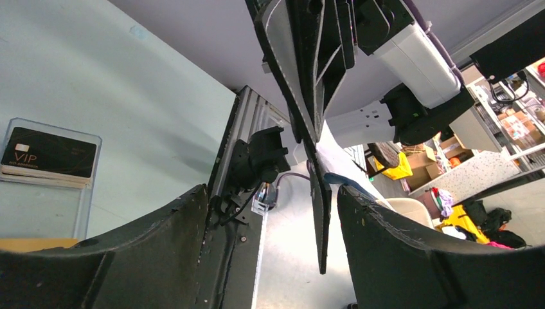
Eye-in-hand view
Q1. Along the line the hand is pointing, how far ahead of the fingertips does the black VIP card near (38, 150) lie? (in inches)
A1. 5.4 inches

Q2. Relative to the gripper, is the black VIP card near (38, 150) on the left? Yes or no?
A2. yes

